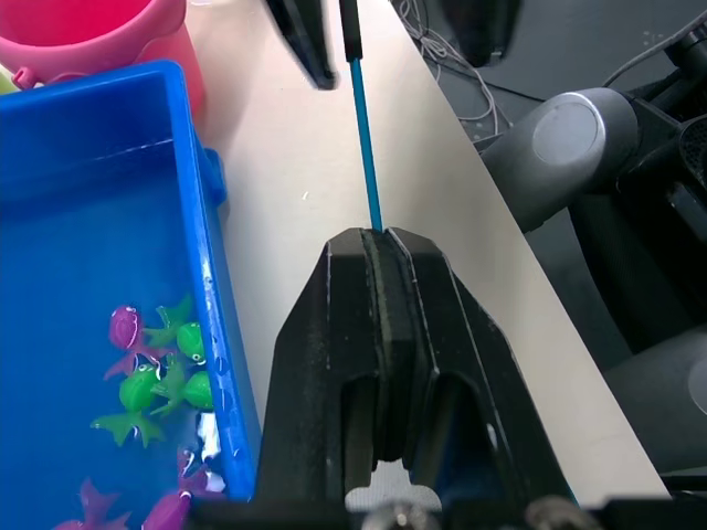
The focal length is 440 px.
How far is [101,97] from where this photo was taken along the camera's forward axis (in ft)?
0.75

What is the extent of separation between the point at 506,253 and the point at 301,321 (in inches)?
9.76

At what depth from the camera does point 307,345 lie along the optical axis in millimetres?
61

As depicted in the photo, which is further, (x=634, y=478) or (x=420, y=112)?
(x=420, y=112)

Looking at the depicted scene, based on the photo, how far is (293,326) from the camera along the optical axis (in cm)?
6.4

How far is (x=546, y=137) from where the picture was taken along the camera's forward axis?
39.2 centimetres

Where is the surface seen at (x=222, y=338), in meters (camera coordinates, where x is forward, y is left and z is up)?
(0.175, 0.052, -0.030)

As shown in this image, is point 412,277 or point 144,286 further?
point 144,286

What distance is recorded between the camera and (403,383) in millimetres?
62

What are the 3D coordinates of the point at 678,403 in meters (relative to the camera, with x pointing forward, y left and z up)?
(0.337, -0.257, -0.111)

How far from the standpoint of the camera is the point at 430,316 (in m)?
0.06

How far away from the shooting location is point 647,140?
355 millimetres

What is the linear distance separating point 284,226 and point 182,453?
0.479ft

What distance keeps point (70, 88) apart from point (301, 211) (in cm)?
14.4

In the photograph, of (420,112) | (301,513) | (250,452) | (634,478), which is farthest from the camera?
(420,112)

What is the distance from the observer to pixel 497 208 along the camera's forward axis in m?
0.30

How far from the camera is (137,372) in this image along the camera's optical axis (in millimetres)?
222

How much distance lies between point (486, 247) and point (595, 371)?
3.86 inches

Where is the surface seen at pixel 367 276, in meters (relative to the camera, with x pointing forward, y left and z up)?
(0.069, -0.002, -0.002)

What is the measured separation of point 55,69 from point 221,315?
0.17 meters

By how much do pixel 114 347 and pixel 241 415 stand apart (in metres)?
0.11

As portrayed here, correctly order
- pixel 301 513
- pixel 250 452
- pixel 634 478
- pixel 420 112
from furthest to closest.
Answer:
pixel 420 112 → pixel 634 478 → pixel 250 452 → pixel 301 513

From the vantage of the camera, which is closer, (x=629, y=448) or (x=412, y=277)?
(x=412, y=277)
